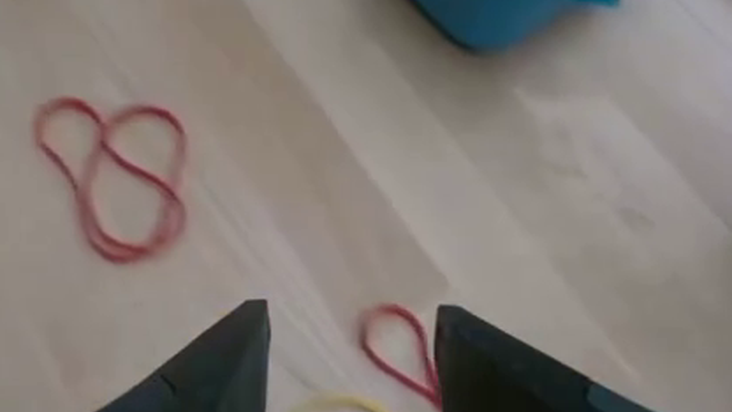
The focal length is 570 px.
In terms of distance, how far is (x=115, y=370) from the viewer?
0.183m

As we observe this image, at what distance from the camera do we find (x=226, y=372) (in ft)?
0.235

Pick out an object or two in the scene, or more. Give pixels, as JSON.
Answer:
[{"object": "small red band", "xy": [403, 345]}]

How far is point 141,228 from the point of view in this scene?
20.8 cm

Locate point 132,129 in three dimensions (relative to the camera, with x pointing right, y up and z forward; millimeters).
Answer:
(-95, 31, 226)

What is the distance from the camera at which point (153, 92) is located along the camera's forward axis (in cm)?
23.7

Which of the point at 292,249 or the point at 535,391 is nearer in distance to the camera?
the point at 535,391

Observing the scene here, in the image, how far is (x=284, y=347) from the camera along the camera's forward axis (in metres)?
0.203

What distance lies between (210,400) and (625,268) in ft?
0.764

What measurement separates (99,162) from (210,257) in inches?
2.32

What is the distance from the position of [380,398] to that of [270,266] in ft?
0.207

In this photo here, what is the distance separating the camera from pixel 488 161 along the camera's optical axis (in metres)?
0.266

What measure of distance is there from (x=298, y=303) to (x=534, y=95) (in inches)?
6.37

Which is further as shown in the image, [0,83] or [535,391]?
[0,83]

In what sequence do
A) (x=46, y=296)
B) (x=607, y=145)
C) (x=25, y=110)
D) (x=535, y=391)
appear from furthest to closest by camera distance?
1. (x=607, y=145)
2. (x=25, y=110)
3. (x=46, y=296)
4. (x=535, y=391)

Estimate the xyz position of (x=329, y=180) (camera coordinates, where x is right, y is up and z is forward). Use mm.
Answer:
(-16, 11, 240)

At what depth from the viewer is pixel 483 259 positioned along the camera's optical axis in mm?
242

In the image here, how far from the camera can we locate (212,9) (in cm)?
26.5
